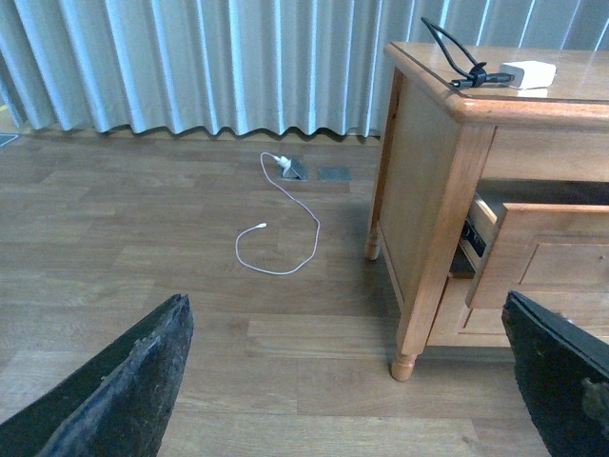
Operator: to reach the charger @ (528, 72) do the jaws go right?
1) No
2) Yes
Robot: 2
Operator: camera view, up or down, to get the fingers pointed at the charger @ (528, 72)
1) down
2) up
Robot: 2
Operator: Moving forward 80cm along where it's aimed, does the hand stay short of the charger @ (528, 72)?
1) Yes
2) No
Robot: 2
